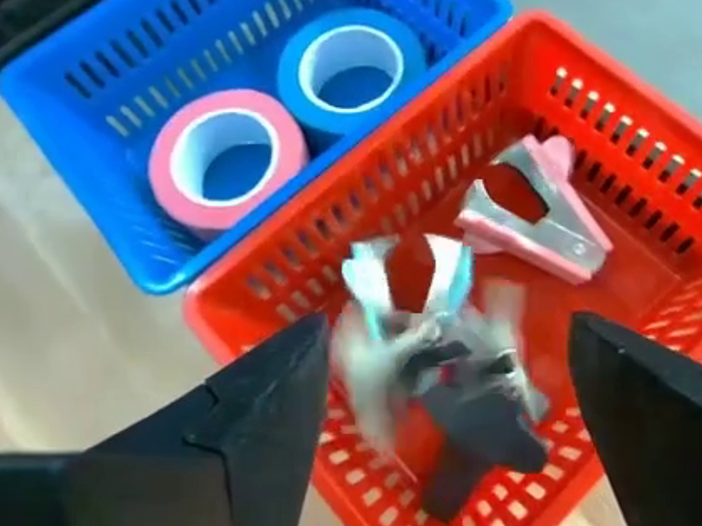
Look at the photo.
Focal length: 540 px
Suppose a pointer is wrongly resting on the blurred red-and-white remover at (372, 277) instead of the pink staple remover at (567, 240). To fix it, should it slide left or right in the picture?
Right
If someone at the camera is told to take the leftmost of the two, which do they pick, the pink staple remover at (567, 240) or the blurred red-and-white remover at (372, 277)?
The blurred red-and-white remover
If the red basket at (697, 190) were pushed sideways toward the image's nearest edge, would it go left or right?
Right
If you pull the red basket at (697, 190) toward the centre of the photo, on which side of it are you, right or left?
Left
